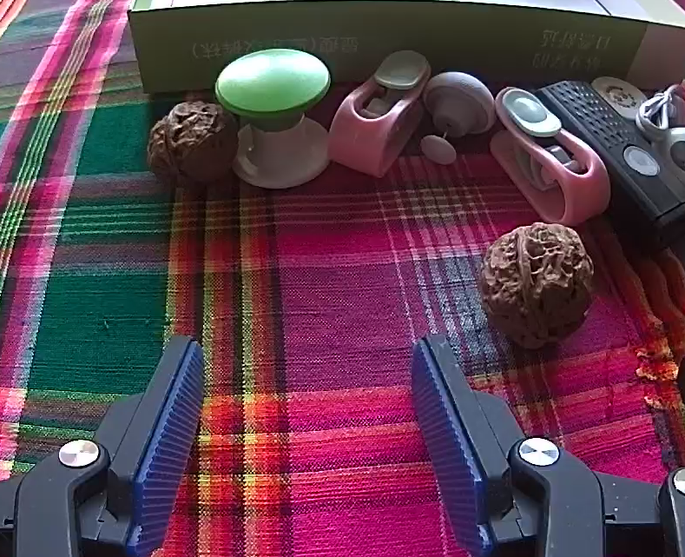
Input: Less than 20 cm between the lens and point 670,325?
Output: Yes.
Input: Less than 13 cm between the lens and point 83,529?
Output: Yes.
Input: Less than 50 cm between the lens and point 597,5?
Output: Yes.
Input: Less than 26 cm between the lens and point 198,504?
Output: Yes.
Input: Less than 8 cm between the lens and point 545,164?
Output: No.
